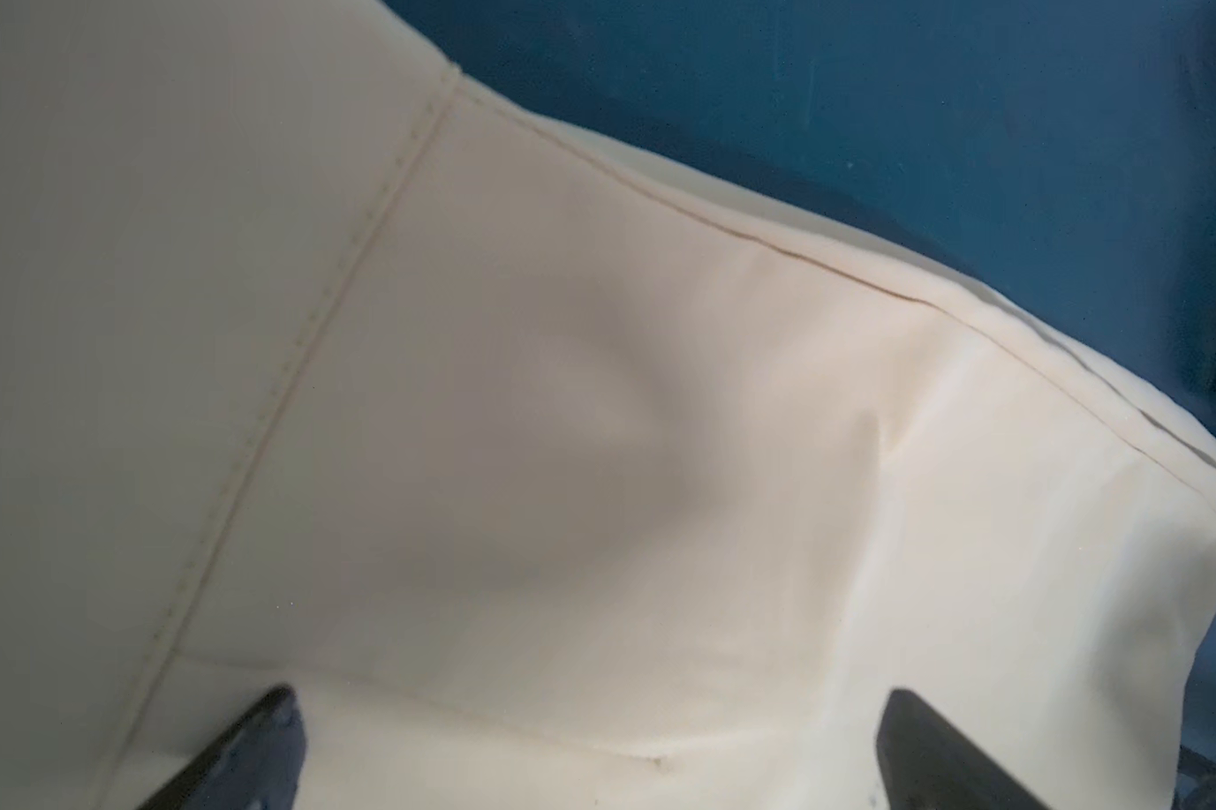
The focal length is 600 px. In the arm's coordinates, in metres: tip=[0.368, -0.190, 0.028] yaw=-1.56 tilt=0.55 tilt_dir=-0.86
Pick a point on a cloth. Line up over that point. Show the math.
Cloth: at (351, 388)
Going straight down, the gripper lands at: (520, 648)
Error right in the image ≈ -0.029 m
Error up in the image ≈ 0.051 m
Image right, in the arm's axes = (cos(yaw), sin(yaw)) = (cos(-1.56), sin(-1.56)) = (0.011, -1.000)
Image up, in the arm's axes = (-sin(yaw), cos(yaw)) = (1.000, 0.011)
Move = error right × image right + error up × image up = -0.029 × (0.011, -1.000) + 0.051 × (1.000, 0.011) = (0.051, 0.030) m
Target = tip + move = (0.368, -0.190) + (0.051, 0.030) = (0.419, -0.160) m
Distance to move = √(0.051² + 0.030²) = 0.059 m
Lined up to begin with (within 0.02 m)? 0.059 ≥ 0.02, so no
